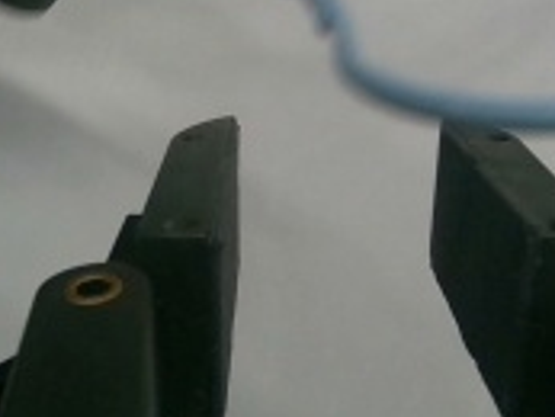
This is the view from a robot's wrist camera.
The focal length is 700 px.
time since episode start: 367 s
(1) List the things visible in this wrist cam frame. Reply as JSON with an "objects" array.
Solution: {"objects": ["two black gripper fingers", "blue curved cord-like or rod-like item", "plain whitish-grey surface", "dark object at the top-left corner"]}
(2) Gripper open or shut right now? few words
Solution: Open, with nothing between the fingers.
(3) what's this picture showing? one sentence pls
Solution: A dark two-finger gripper over a plain pale surface, with a blurry blue curved strip at the top right and a bit of something dark in the top-left corner.
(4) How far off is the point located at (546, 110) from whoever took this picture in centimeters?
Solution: 21.8
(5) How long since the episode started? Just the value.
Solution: 367 s
